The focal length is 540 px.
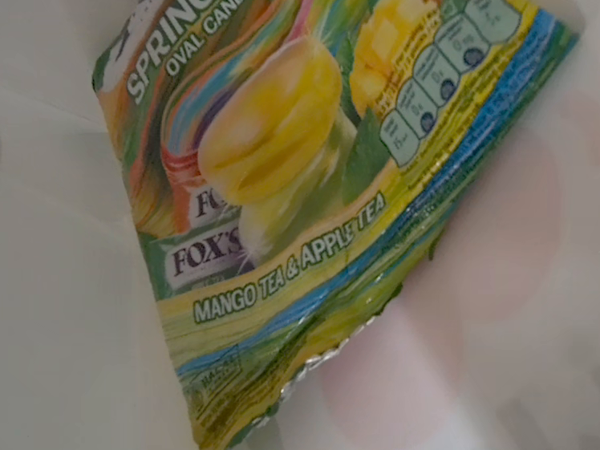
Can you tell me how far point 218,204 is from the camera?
18.0cm

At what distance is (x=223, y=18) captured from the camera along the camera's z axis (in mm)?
176

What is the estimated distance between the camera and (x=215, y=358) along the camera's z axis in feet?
0.58

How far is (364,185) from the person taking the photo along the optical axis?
5.86 inches

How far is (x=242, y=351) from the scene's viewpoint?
0.563 ft

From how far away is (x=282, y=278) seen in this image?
0.540 feet

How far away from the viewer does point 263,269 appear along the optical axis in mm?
170

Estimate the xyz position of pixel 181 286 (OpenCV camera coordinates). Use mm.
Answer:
(-36, 18, 190)

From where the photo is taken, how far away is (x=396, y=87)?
14.0 centimetres

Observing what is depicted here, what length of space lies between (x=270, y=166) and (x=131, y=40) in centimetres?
8.2

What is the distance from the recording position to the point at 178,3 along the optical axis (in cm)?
18.9

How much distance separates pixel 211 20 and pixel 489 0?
0.09m

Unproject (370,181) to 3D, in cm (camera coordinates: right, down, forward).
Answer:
(2.0, -1.1, 14.8)

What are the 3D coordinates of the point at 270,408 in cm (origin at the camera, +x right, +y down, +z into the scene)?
(-0.6, 4.9, 16.3)

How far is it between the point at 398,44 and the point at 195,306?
10.0 cm
